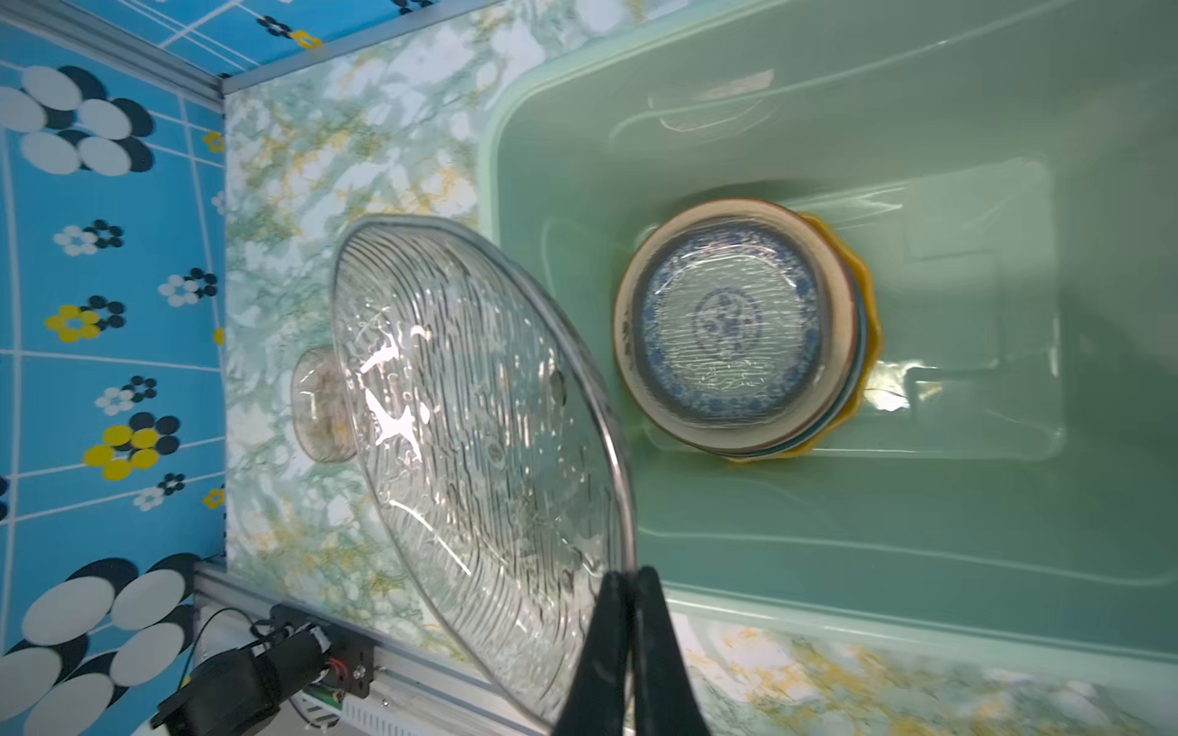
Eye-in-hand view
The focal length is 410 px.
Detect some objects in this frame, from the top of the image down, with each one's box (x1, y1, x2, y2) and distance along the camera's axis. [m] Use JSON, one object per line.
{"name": "green plastic tub", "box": [480, 0, 1178, 685], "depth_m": 0.294}
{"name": "blue patterned plate", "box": [615, 200, 858, 454], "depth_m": 0.317}
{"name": "yellow scalloped plate", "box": [729, 213, 883, 462], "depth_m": 0.306}

